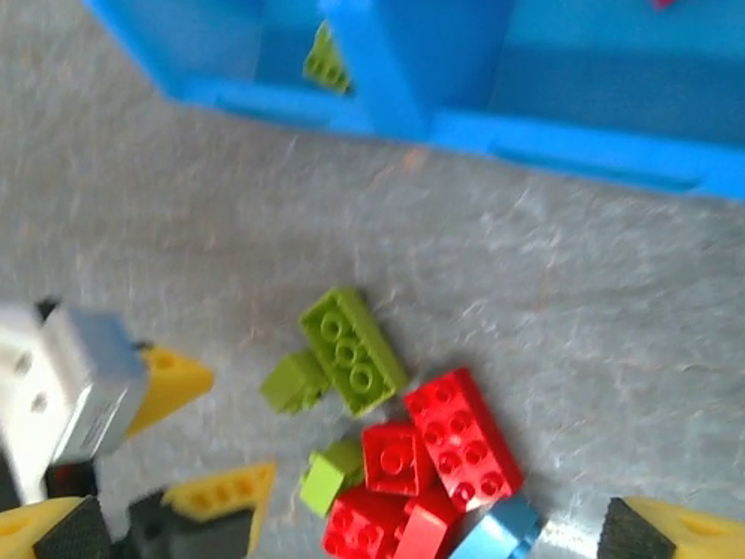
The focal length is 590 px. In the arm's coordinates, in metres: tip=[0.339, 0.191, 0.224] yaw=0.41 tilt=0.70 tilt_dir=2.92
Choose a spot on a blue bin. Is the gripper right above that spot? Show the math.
Blue bin: pixel (534, 57)
Where the gripper would land: (607, 358)
Offset right in the image ≈ -0.032 m
Offset up in the image ≈ 0.136 m
Image right, in the arm's axes = (cos(yaw), sin(yaw)) = (cos(0.41), sin(0.41)) = (0.917, 0.399)
Image up, in the arm's axes = (-sin(yaw), cos(yaw)) = (-0.399, 0.917)
Move = offset right × image right + offset up × image up = -0.032 × (0.917, 0.399) + 0.136 × (-0.399, 0.917) = (-0.084, 0.112) m
Target = tip + move = (0.339, 0.191) + (-0.084, 0.112) = (0.255, 0.303) m
Length of the move = √((-0.084)² + 0.112²) = 0.140 m
Lined up (within 0.02 m)? 0.140 ≥ 0.02, so no
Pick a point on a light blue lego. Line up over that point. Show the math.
Light blue lego: pixel (504, 534)
Where the gripper would land: (607, 358)
Offset right in the image ≈ -0.036 m
Offset up in the image ≈ -0.079 m
Image right, in the arm's axes = (cos(yaw), sin(yaw)) = (cos(0.41), sin(0.41)) = (0.917, 0.399)
Image up, in the arm's axes = (-sin(yaw), cos(yaw)) = (-0.399, 0.917)
Move = offset right × image right + offset up × image up = -0.036 × (0.917, 0.399) + (-0.079) × (-0.399, 0.917) = (-0.001, -0.087) m
Target = tip + move = (0.339, 0.191) + (-0.001, -0.087) = (0.338, 0.104) m
Length of the move = √((-0.001)² + (-0.087)²) = 0.087 m
Lined up before the move (within 0.02 m)? 0.087 ≥ 0.02, so no
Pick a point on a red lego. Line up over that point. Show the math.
Red lego: pixel (478, 469)
Where the gripper would land: (607, 358)
Offset right in the image ≈ -0.052 m
Offset up in the image ≈ -0.056 m
Image right, in the arm's axes = (cos(yaw), sin(yaw)) = (cos(0.41), sin(0.41)) = (0.917, 0.399)
Image up, in the arm's axes = (-sin(yaw), cos(yaw)) = (-0.399, 0.917)
Move = offset right × image right + offset up × image up = -0.052 × (0.917, 0.399) + (-0.056) × (-0.399, 0.917) = (-0.025, -0.072) m
Target = tip + move = (0.339, 0.191) + (-0.025, -0.072) = (0.314, 0.119) m
Length of the move = √((-0.025)² + (-0.072)²) = 0.076 m
Lined up before the move (within 0.02 m)? 0.076 ≥ 0.02, so no
